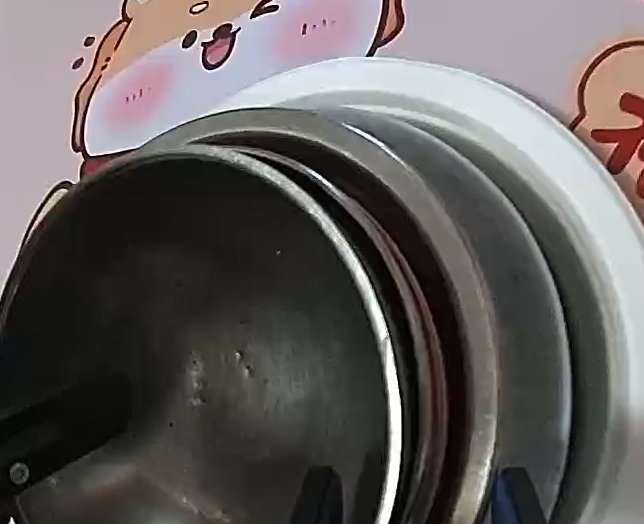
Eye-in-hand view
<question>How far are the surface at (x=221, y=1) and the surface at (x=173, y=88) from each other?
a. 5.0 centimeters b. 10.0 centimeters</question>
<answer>a. 5.0 centimeters</answer>
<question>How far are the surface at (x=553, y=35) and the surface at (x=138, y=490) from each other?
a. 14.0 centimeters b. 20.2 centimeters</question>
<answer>b. 20.2 centimeters</answer>
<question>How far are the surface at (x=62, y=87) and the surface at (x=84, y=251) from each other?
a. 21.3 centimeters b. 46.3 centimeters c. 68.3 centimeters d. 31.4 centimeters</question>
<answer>a. 21.3 centimeters</answer>
